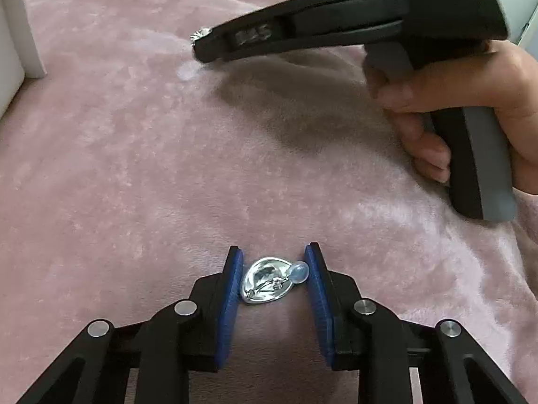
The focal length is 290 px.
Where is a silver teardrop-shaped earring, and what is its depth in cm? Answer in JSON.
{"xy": [266, 281], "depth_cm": 10.9}
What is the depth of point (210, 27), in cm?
20.2
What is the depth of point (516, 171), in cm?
10.7
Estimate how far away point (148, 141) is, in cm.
13.9
